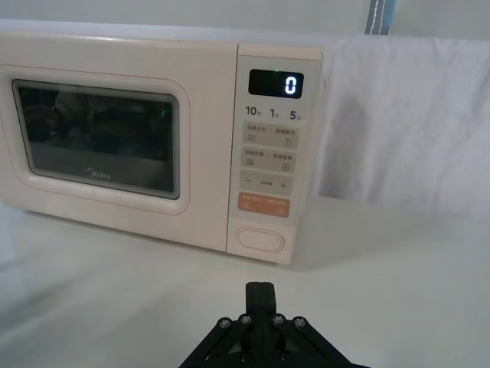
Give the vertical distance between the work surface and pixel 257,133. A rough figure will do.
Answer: Measured up from the work surface, pixel 257,133 is at 17 centimetres.
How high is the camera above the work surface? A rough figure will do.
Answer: The camera is 24 centimetres above the work surface.
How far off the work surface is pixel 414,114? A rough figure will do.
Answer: Pixel 414,114 is 17 centimetres above the work surface.
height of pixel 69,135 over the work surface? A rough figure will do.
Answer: Measured up from the work surface, pixel 69,135 is at 13 centimetres.
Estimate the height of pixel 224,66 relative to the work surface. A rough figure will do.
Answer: Relative to the work surface, the height of pixel 224,66 is 23 centimetres.
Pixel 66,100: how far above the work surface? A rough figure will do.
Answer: Relative to the work surface, the height of pixel 66,100 is 18 centimetres.
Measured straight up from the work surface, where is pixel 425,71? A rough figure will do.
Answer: Measured up from the work surface, pixel 425,71 is at 24 centimetres.
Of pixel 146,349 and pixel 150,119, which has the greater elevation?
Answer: Of pixel 146,349 and pixel 150,119, pixel 150,119 is higher.
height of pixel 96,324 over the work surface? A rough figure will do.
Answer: Relative to the work surface, the height of pixel 96,324 is 0 centimetres.
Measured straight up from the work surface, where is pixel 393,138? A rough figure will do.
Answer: Pixel 393,138 is 11 centimetres above the work surface.
